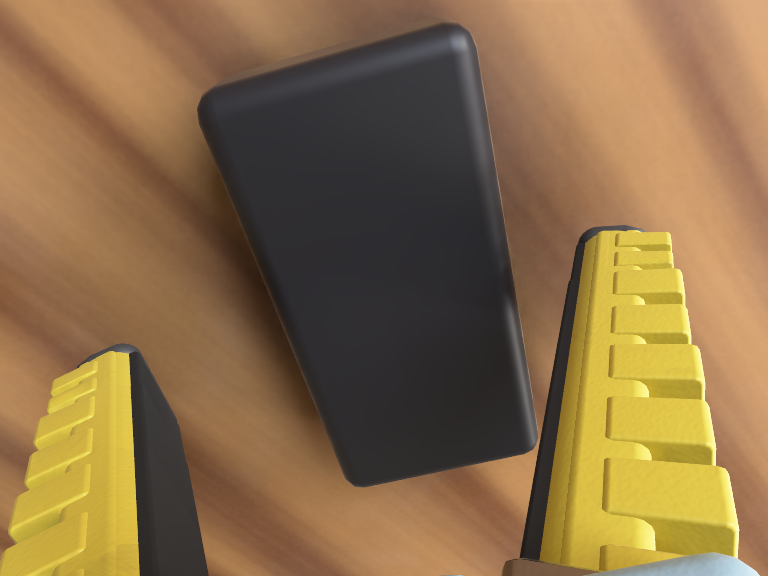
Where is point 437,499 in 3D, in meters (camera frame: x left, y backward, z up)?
(-0.020, -0.209, -0.080)

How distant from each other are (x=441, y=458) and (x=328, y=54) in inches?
4.37

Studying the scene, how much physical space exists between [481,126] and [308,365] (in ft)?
0.24

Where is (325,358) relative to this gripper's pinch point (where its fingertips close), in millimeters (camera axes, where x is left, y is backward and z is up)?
(10, -1, -6)

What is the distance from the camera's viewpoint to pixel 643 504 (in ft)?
0.20

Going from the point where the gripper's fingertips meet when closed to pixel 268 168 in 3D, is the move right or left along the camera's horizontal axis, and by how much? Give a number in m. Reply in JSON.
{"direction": "left", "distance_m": 0.019}

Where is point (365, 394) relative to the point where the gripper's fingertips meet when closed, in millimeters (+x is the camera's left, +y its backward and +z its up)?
(0, -8, -16)

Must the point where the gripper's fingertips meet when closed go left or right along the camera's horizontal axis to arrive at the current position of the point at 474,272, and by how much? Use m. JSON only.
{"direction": "right", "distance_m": 0.026}

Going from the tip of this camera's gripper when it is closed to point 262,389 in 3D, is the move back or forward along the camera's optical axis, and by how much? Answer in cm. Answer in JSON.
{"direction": "forward", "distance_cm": 4.1}

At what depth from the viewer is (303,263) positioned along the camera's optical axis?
0.420ft

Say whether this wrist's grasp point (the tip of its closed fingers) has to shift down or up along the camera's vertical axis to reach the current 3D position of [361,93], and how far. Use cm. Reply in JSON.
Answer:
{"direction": "up", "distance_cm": 5.1}

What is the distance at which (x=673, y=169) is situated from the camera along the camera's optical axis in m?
0.15

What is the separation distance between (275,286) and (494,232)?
53 millimetres

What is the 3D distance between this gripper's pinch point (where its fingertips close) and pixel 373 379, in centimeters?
1.3

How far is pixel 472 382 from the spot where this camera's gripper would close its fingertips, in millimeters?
32

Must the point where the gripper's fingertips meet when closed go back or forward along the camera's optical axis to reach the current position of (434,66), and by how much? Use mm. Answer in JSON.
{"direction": "back", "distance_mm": 31}

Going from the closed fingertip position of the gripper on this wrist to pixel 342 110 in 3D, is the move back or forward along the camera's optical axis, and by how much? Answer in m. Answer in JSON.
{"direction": "back", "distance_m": 0.028}

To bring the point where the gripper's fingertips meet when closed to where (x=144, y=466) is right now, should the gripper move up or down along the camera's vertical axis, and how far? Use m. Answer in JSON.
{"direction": "down", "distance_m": 0.018}

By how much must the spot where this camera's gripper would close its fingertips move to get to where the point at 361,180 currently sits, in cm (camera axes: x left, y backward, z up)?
(0.0, 2.1, 3.5)

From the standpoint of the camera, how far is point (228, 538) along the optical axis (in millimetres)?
215
